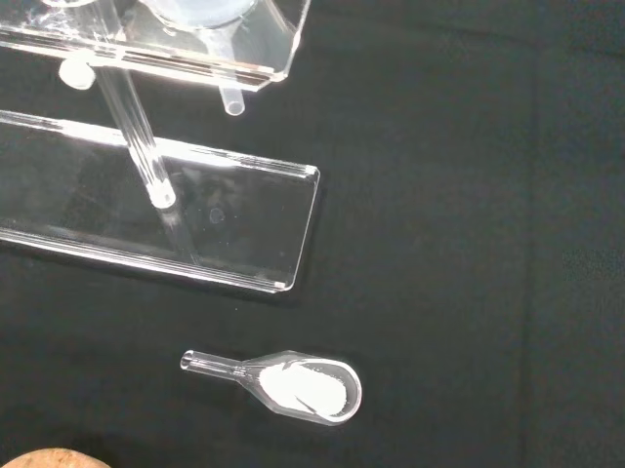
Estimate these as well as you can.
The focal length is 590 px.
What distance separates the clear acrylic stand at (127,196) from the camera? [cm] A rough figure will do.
41
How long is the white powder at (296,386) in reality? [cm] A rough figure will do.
5
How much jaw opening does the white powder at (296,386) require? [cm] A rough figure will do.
2
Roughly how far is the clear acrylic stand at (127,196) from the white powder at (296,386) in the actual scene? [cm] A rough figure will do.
18
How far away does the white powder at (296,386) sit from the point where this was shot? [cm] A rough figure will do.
34
